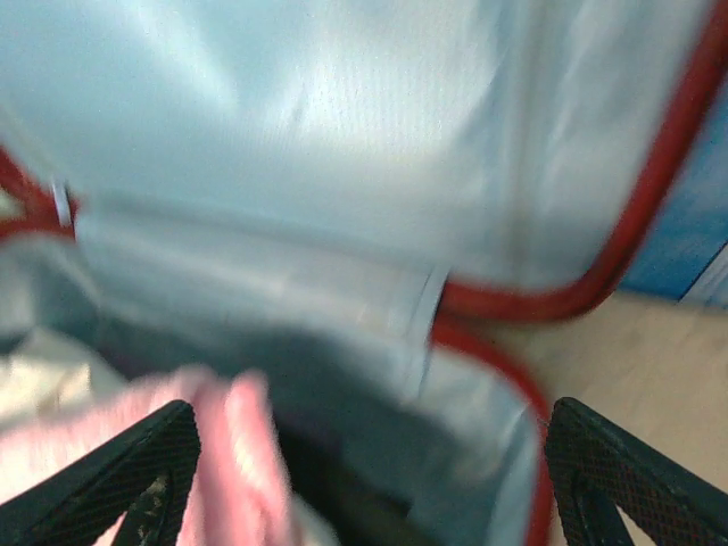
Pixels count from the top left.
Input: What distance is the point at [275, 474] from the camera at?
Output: 18.3 cm
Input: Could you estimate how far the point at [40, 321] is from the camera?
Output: 36.5 cm
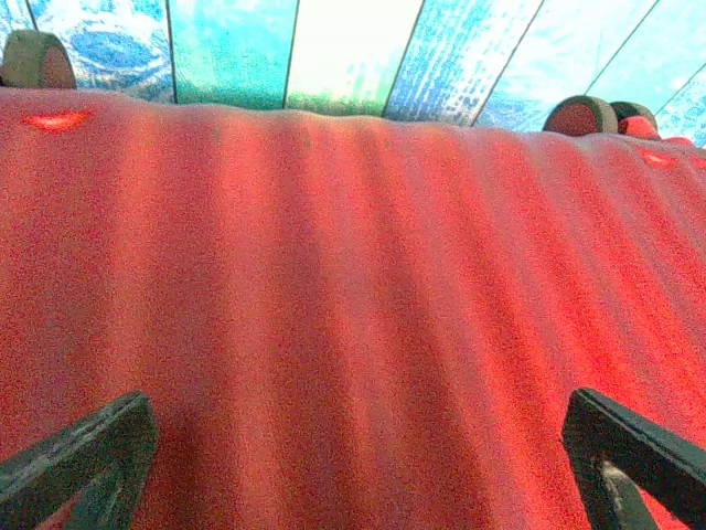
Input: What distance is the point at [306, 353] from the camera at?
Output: 11.2 cm
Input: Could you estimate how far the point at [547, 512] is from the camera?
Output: 10.7 cm
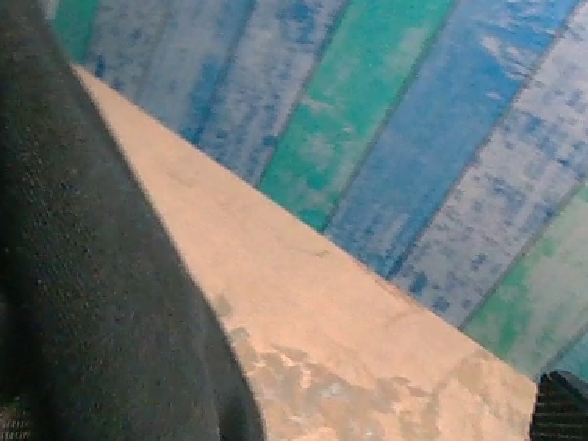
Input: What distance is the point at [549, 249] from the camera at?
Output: 52.3 cm
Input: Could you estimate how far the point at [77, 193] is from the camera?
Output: 7.2 cm
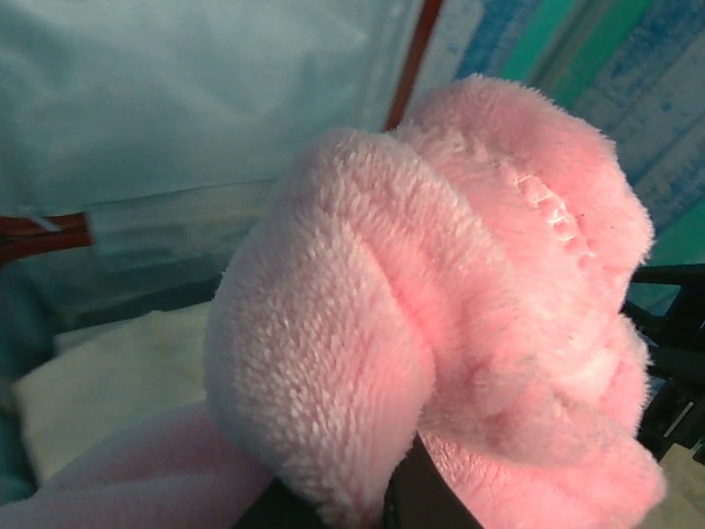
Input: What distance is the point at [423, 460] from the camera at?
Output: 6.5 cm
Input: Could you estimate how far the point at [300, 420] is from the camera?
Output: 6.1 cm
